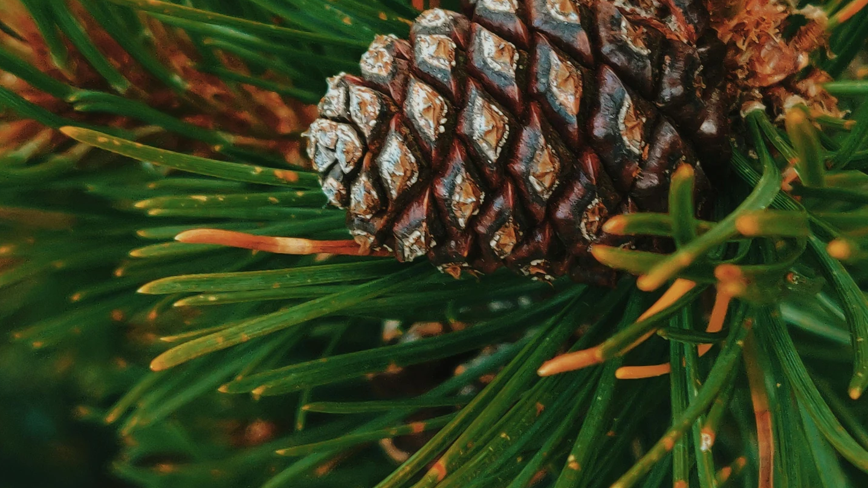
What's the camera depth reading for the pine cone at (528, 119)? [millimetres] 125 millimeters
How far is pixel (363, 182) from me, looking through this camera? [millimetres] 125 millimeters
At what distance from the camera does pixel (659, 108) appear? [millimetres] 127 millimeters
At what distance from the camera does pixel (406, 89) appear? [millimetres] 127 millimeters
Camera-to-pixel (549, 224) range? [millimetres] 127 millimeters
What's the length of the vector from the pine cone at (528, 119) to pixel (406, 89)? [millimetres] 13 millimeters
